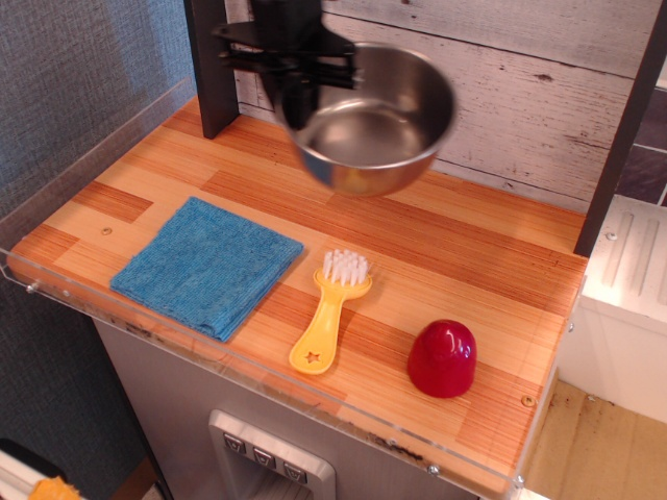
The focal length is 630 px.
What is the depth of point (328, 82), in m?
0.425
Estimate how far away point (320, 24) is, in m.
0.424
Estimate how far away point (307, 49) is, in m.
0.408
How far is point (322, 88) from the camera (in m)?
0.452
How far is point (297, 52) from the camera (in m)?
0.409
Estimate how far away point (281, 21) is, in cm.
39.4
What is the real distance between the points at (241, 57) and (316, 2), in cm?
6.6
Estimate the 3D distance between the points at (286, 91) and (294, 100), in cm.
1.8
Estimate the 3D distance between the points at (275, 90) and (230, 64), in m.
0.042
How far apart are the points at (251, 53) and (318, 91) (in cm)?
5.3
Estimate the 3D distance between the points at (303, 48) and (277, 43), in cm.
1.7
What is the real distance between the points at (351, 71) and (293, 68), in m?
0.042
